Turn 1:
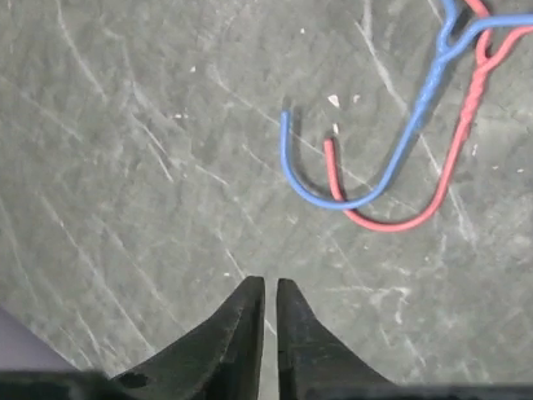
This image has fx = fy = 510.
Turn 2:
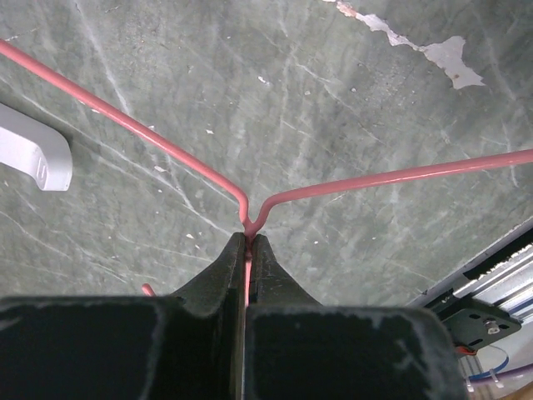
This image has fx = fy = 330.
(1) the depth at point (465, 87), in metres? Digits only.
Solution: 0.172
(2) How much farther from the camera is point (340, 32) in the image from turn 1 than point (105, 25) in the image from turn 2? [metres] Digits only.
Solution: 0.054
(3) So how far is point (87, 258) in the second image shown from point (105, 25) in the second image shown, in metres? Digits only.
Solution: 0.213
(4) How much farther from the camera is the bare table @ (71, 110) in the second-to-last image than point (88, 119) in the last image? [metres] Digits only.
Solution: 0.090
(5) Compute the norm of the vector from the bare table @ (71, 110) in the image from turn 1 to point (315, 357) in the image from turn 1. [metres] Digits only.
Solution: 0.250
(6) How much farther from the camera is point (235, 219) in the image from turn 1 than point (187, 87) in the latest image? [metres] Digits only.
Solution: 0.098
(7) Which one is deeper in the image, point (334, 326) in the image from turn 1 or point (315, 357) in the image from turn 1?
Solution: point (334, 326) in the image from turn 1
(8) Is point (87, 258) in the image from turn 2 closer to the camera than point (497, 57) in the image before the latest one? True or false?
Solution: false
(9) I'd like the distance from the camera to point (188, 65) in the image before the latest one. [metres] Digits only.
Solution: 0.253
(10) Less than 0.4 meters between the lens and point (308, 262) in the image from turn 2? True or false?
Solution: true
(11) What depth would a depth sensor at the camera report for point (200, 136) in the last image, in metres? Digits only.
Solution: 0.204
